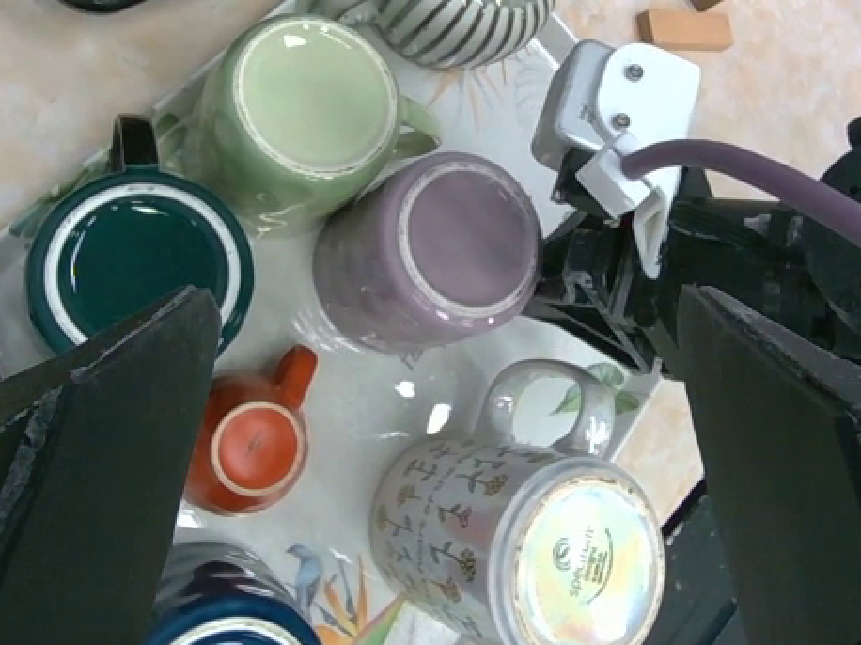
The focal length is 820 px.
Query: If the image is revealed gradually from the bottom up, which of the purple mug at pixel <427, 251> or the blue mug at pixel <222, 602> appears last?
(A) the blue mug
(B) the purple mug
Result: (B) the purple mug
Query: Suppose a grasp at the current spot misses the blue mug at pixel <222, 602>. Seen from the camera, which side of the blue mug at pixel <222, 602> did the empty grasp land on, right or left?
(A) left
(B) right
Result: (B) right
Query: A puck slides from the dark green mug at pixel <140, 235> horizontally toward the right border of the image. Will it go over the image's central vertical line?
(A) yes
(B) no
Result: (A) yes
Query: If the gripper moved right, as seen from its wrist camera, would that carry it toward the blue mug at pixel <222, 602>?
(A) yes
(B) no
Result: (B) no
